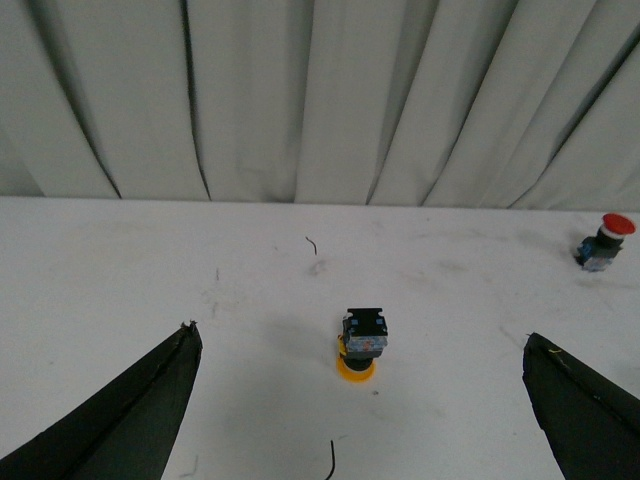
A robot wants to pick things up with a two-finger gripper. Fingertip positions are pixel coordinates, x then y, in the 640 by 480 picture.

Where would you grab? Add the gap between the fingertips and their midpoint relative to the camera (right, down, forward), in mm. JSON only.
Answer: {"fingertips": [[330, 320], [390, 370]], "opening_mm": 72, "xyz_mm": [35, 90, 362]}

